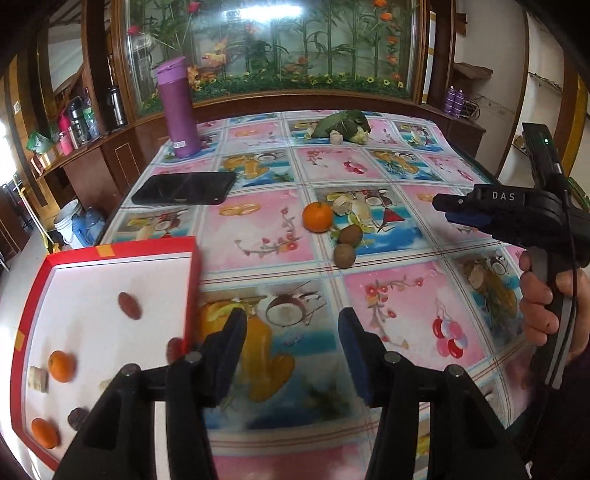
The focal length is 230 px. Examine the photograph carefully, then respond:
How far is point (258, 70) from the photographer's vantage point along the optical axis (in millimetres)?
967

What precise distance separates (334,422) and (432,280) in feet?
0.56

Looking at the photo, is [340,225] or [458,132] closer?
[340,225]

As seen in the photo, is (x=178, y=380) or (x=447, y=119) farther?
(x=447, y=119)

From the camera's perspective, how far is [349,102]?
105.2 cm

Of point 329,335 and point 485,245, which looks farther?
point 485,245

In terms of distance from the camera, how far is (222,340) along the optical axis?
88mm

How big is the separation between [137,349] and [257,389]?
0.11 metres

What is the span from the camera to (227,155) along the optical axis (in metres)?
0.40

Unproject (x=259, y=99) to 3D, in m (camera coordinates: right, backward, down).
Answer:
(-0.171, -1.006, -0.831)

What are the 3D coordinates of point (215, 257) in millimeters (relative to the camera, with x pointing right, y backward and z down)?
(-81, -233, 3)

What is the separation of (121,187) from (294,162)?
1.36 metres

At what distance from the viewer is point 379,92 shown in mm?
1064

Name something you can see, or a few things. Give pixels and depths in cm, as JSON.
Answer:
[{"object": "red tray", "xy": [191, 280], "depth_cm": 18.3}, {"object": "purple bottle", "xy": [178, 107], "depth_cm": 33.5}, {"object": "black phone", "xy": [183, 188], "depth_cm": 30.4}]

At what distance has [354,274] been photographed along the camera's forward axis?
21.6 cm

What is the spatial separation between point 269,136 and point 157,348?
0.46 m

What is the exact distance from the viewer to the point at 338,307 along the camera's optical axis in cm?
19.2

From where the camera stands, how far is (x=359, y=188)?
1.027 feet
